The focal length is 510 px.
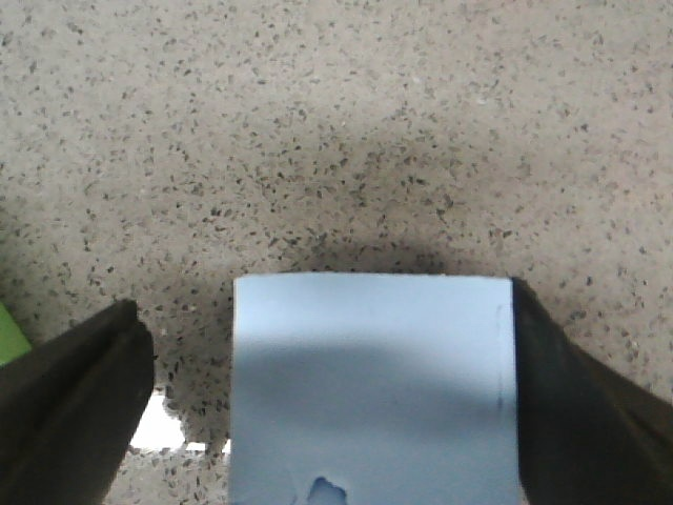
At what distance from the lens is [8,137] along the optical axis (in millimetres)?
172

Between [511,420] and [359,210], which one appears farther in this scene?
[359,210]

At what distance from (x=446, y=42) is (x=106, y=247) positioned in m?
0.134

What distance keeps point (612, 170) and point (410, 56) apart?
7.9 cm

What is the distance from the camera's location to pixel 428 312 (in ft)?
0.356

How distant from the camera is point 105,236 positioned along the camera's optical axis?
0.550 feet

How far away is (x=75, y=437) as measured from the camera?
0.239 feet

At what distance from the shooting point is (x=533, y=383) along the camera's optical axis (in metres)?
0.096

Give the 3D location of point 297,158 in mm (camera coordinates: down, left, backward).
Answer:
(-24, 14, -174)

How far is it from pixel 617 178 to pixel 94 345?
0.167 metres

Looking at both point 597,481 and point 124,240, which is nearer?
point 597,481

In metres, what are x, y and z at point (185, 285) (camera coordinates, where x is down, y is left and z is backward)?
(0.018, 0.049, -0.166)

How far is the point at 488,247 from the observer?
17.1cm

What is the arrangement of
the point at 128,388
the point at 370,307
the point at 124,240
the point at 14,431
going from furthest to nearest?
1. the point at 124,240
2. the point at 370,307
3. the point at 128,388
4. the point at 14,431

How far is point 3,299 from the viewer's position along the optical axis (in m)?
0.162

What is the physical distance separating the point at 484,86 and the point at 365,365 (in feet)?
0.381

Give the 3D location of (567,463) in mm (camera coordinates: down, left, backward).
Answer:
(37, -37, -83)

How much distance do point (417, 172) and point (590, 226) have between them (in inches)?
2.36

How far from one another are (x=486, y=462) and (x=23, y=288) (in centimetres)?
14.4

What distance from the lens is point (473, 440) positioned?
0.343 ft

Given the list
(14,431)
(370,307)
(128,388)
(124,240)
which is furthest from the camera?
(124,240)

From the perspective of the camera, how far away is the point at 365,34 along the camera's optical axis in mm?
182
